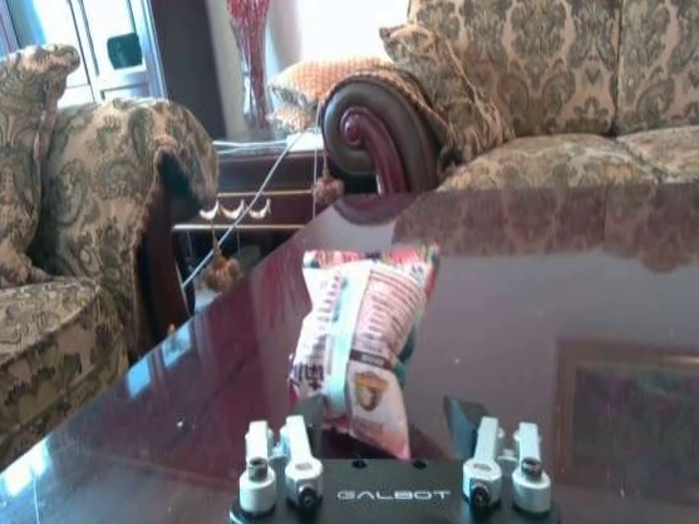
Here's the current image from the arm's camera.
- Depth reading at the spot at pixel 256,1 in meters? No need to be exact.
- 2.0m
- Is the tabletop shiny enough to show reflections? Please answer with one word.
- Yes
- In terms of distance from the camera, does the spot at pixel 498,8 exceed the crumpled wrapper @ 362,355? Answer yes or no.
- yes
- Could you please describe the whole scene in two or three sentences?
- A robotic gripper labelled GALBOT is positioned over a glossy, dark reddish table with a crumpled, printed packet lying on it. Behind the table are a sofa and an armchair with ornate patterned upholstery. A tall vase with red contents stands near a dark cabinet in the background.
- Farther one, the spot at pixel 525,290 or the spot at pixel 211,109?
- the spot at pixel 211,109
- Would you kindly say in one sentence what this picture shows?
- The picture shows a robotic gripper facing a printed packet on a glossy dark table in a living room with patterned seating.
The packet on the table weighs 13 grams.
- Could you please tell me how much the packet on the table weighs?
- 13 grams
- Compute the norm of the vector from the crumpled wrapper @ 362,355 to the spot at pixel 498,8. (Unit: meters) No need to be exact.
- 1.5m
